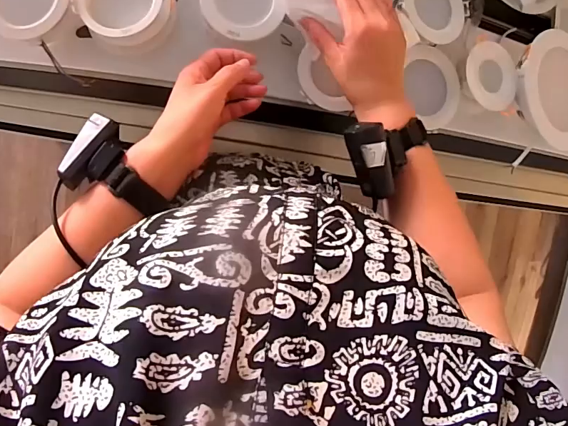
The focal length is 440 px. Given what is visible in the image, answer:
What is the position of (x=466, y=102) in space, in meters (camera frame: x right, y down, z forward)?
(0.242, -0.135, 0.526)

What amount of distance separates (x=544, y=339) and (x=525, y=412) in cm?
207.4

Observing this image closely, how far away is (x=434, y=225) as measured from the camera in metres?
0.390

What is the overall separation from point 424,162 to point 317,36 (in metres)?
0.166

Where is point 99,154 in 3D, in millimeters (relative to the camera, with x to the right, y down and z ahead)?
(-155, -47, 343)

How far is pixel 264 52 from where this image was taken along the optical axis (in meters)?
0.508

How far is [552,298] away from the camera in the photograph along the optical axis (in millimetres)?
1819

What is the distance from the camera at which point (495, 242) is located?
168.0 centimetres

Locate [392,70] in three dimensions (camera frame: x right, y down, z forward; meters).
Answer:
(0.108, -0.135, 0.404)

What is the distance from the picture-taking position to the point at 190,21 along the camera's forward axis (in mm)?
459

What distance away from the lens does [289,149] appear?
2.638ft

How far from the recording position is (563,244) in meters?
1.797

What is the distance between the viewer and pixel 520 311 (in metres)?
1.823

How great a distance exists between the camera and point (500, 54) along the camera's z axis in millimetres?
500
